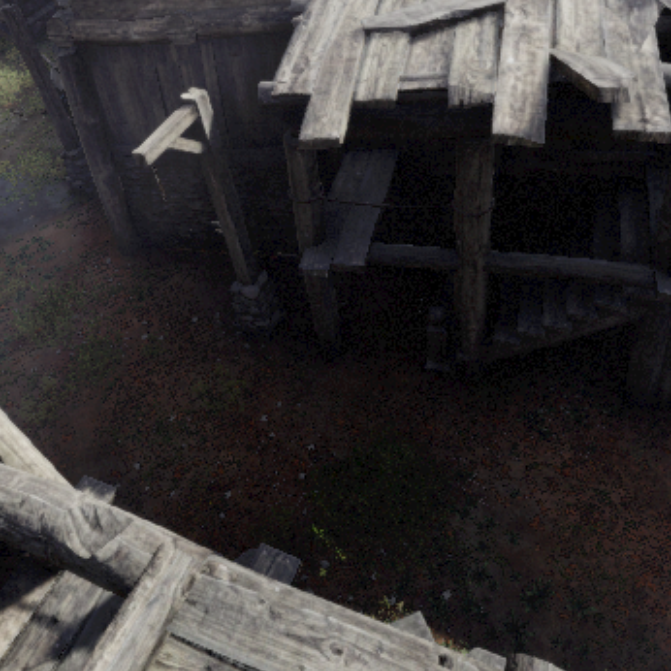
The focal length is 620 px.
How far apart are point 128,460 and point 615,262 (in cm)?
765

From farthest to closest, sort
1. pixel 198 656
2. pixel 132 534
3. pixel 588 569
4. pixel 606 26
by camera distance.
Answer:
pixel 588 569 > pixel 606 26 > pixel 132 534 > pixel 198 656

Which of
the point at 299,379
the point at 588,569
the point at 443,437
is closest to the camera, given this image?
the point at 588,569

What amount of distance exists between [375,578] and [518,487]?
2298 mm

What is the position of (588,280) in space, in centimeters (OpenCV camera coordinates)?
(316, -77, 820)

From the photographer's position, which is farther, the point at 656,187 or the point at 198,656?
the point at 656,187

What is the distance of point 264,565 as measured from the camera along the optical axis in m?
7.05

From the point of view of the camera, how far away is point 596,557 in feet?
28.0

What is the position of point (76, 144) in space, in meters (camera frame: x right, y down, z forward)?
(-6.45, -4.75, 14.33)

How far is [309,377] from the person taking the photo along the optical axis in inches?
423

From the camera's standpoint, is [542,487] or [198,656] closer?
[198,656]

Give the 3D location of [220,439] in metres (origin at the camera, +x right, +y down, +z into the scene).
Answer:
(-1.88, 1.58, 10.18)

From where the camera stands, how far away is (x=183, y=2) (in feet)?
29.3

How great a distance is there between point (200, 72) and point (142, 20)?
49.6 inches

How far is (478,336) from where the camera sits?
9.49m

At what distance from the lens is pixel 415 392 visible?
406 inches

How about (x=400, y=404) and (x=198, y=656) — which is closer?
(x=198, y=656)

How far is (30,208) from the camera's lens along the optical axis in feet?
49.3

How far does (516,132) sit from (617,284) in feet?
10.2

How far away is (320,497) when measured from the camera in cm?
873

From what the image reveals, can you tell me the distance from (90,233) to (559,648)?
12.0 metres

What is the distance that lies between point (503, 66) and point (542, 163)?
3.57 meters

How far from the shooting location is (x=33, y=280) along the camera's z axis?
1318 cm
